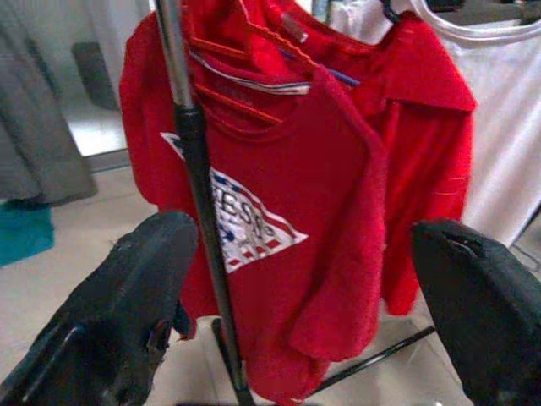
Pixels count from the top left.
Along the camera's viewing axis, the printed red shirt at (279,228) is 41 centimeters out.
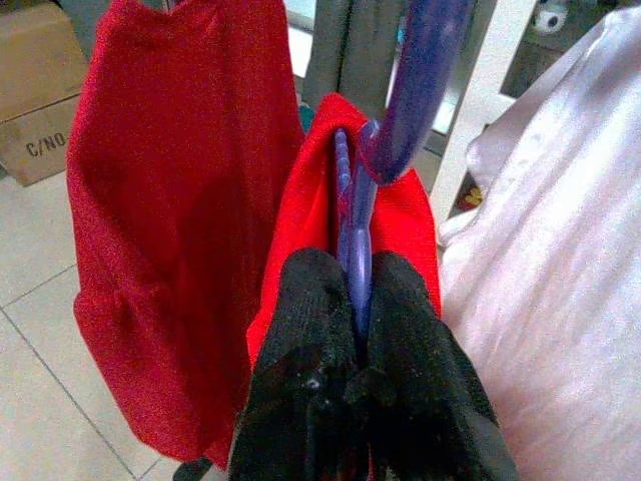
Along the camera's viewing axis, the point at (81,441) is 79 centimeters out.
